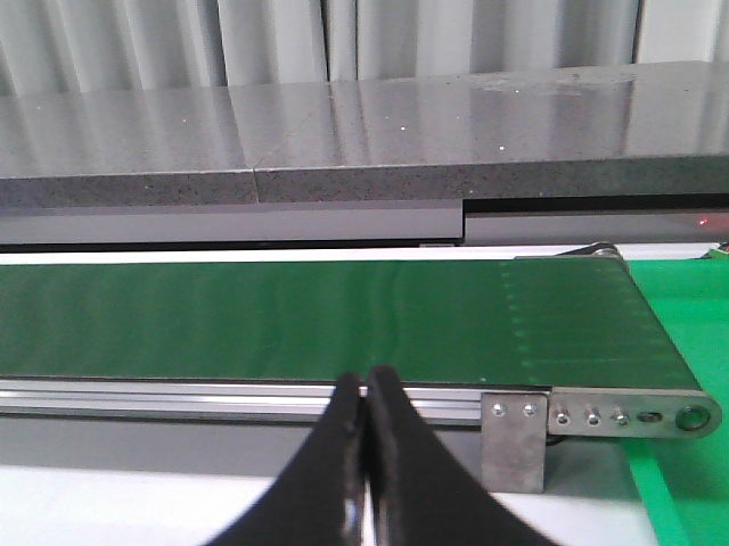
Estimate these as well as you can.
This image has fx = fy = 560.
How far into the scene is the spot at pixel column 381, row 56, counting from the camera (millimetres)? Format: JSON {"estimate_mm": 1180}
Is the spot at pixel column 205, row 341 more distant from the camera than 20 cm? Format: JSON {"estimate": true}
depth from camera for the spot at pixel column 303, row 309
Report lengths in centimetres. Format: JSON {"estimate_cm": 37.9}
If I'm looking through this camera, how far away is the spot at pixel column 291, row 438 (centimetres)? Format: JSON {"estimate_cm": 37.2}
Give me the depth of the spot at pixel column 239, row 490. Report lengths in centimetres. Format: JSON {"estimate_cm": 33.6}
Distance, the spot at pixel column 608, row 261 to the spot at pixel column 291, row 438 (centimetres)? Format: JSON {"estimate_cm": 25.9}
